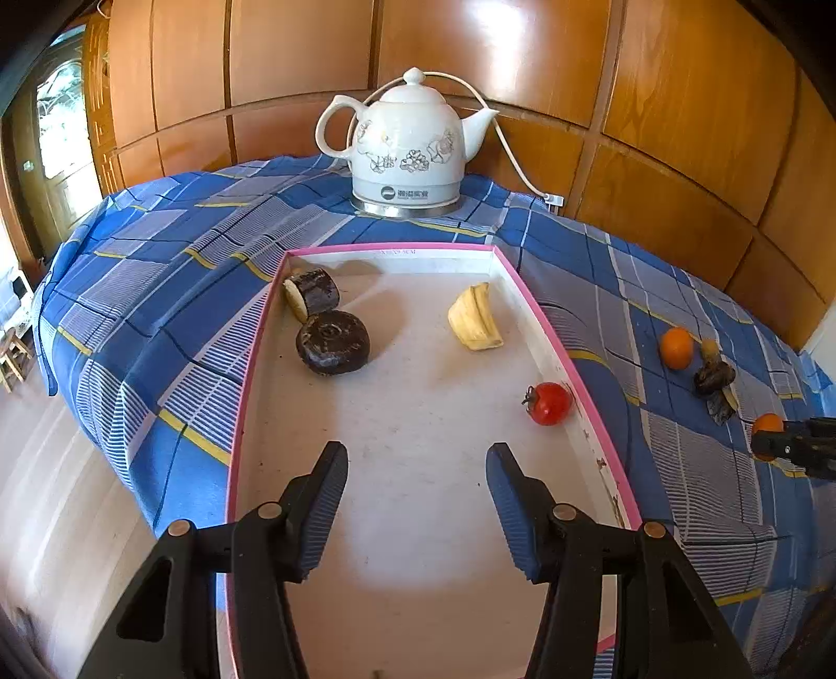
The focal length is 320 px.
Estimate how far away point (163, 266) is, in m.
0.294
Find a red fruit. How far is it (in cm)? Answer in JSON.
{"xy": [547, 401], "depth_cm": 17.1}
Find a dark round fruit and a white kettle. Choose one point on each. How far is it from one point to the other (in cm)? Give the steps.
Dark round fruit: pixel (332, 342), depth ≈ 18.8 cm
White kettle: pixel (410, 149), depth ≈ 30.6 cm
Offset across the image ≈ 23.5 cm
Depth offset = 30.6 - 18.8 = 11.8 cm
Total distance = √(offset across the image² + depth offset²) = √(23.5² + 11.8²) = 26.3 cm
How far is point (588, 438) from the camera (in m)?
0.161
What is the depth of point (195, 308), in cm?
21.3
